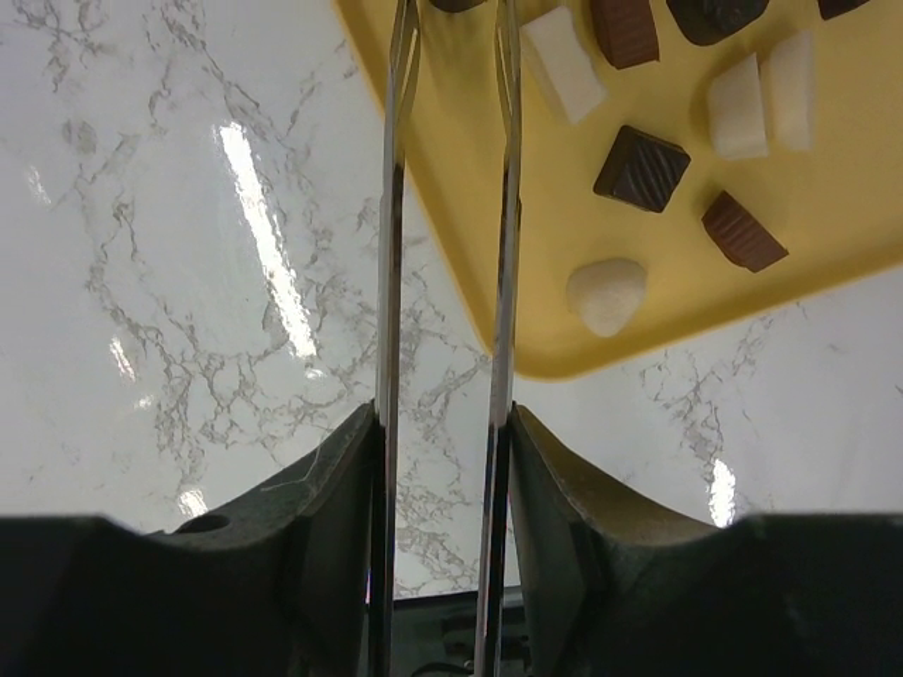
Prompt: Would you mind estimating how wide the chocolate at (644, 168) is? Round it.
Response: 1 in

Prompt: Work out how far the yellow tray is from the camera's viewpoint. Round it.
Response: Approximately 9 in.

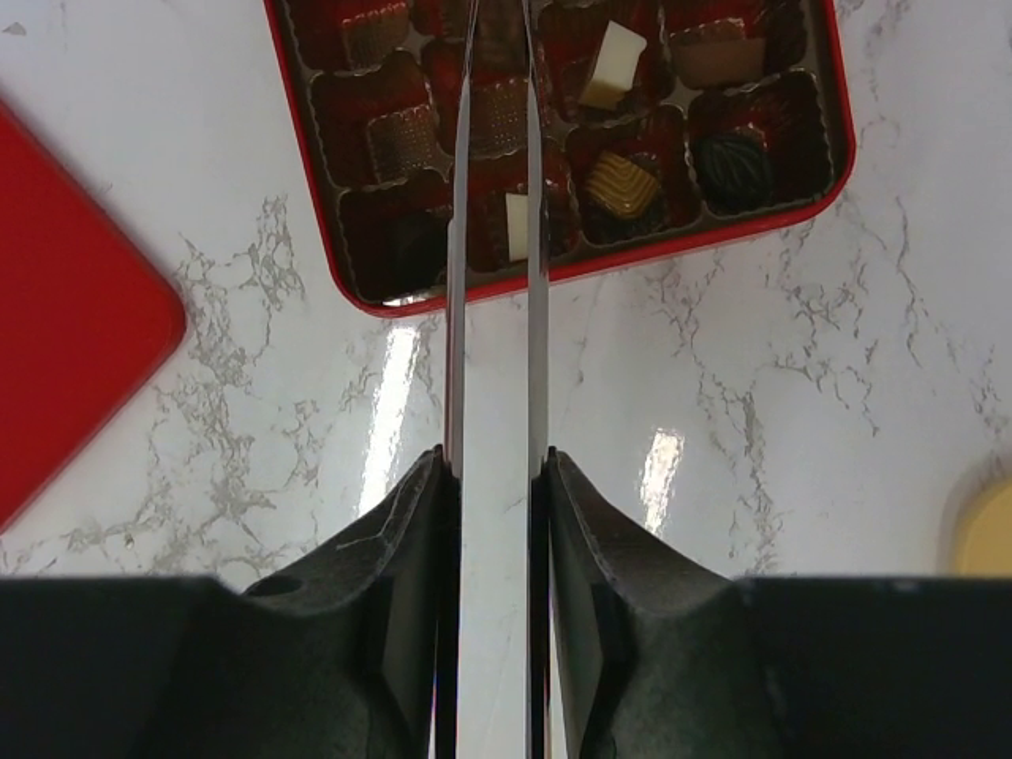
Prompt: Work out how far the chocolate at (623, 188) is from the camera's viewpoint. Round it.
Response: Approximately 9 in.

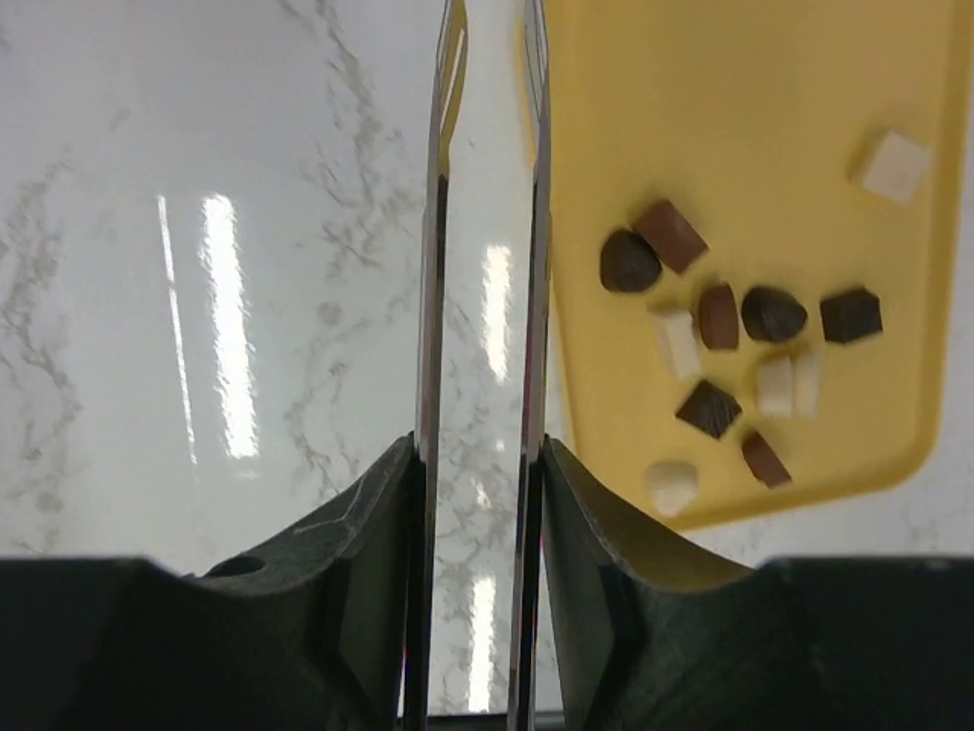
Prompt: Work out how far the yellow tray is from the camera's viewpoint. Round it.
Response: Approximately 12 in.

